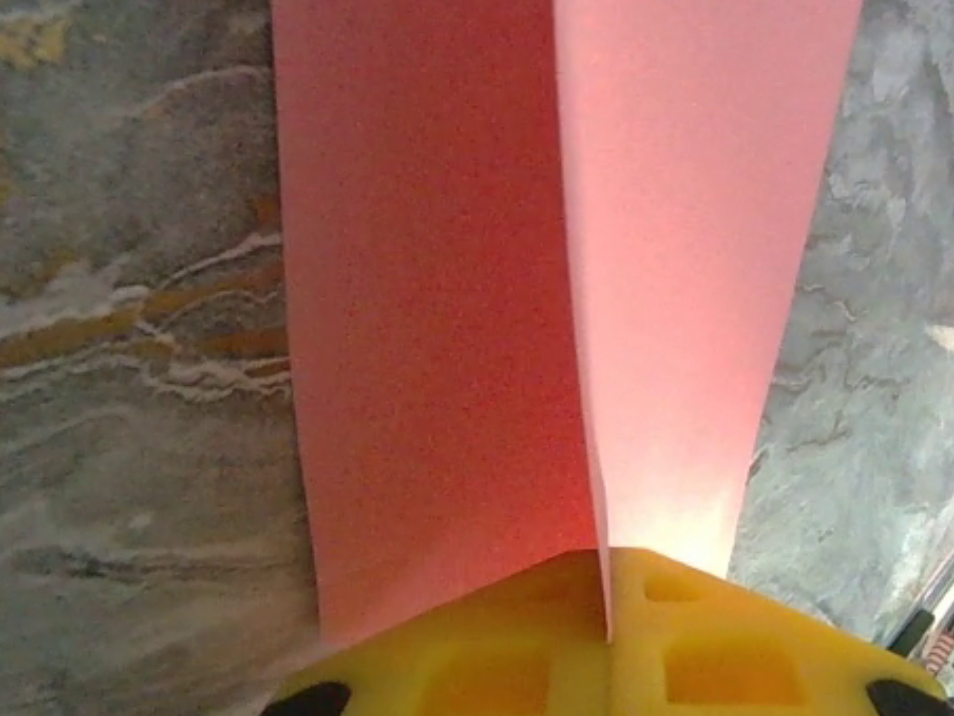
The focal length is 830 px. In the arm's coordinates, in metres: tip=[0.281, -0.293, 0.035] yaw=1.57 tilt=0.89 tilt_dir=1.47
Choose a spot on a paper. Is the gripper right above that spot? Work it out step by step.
Paper: pixel (549, 197)
Where the gripper would land: (525, 543)
Offset right in the image ≈ 0.009 m
Offset up in the image ≈ 0.042 m
Image right, in the arm's axes = (cos(yaw), sin(yaw)) = (cos(1.57), sin(1.57)) = (0.001, 1.000)
Image up, in the arm's axes = (-sin(yaw), cos(yaw)) = (-1.000, 0.001)
Move = offset right · image right + offset up · image up = 0.009 · (0.001, 1.000) + 0.042 · (-1.000, 0.001) = (-0.042, 0.009) m
Goal = tip + move = (0.281, -0.293) + (-0.042, 0.009) = (0.239, -0.284) m
Length of the move = √((-0.042)² + 0.009²) = 0.043 m
Lined up (within 0.02 m)? 0.043 ≥ 0.02, so no
